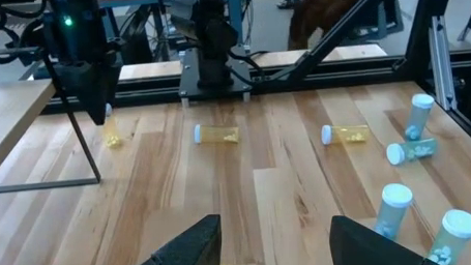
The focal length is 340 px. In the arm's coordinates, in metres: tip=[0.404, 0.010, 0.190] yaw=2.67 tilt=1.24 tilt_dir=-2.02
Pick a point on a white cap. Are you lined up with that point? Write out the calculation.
White cap: at (460, 222)
Spot straight below the gripper: below the picture
Offset right in the picture ≈ 0.158 m
Offset up in the picture ≈ 0.122 m
Picture right, in the arm's axes = (cos(yaw), sin(yaw)) = (cos(2.67), sin(2.67)) = (-0.891, 0.454)
Picture up, in the arm's axes = (-sin(yaw), cos(yaw)) = (-0.454, -0.891)
Move = offset right * picture right + offset up * picture up = 0.158 * (-0.891, 0.454) + 0.122 * (-0.454, -0.891) = (-0.196, -0.037) m
Target = tip + move = (0.404, 0.010) + (-0.196, -0.037) = (0.208, -0.027) m
Length of the move = sqrt((-0.196)^2 + (-0.037)^2) = 0.199 m
Lined up (within 0.02 m)? 0.199 >= 0.02, so no
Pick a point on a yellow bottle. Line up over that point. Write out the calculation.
Yellow bottle: at (335, 134)
Spot straight below the gripper: below the picture
Offset right in the picture ≈ 0.094 m
Offset up in the picture ≈ 0.330 m
Picture right, in the arm's axes = (cos(yaw), sin(yaw)) = (cos(2.67), sin(2.67)) = (-0.891, 0.454)
Picture up, in the arm's axes = (-sin(yaw), cos(yaw)) = (-0.454, -0.891)
Move = offset right * picture right + offset up * picture up = 0.094 * (-0.891, 0.454) + 0.330 * (-0.454, -0.891) = (-0.234, -0.251) m
Target = tip + move = (0.404, 0.010) + (-0.234, -0.251) = (0.170, -0.241) m
Length of the move = sqrt((-0.234)^2 + (-0.251)^2) = 0.343 m
Lined up already (within 0.02 m)? 0.343 >= 0.02, so no
